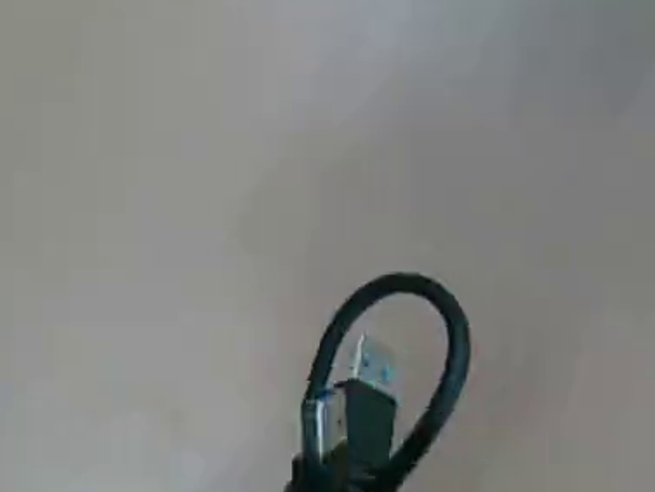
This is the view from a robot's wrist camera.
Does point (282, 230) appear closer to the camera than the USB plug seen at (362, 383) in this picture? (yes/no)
No.

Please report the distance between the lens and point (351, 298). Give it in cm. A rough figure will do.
38

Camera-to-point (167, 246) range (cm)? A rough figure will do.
41

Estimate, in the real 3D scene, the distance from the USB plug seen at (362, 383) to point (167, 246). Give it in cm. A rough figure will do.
28

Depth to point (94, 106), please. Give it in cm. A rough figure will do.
41

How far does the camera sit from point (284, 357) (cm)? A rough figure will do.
42

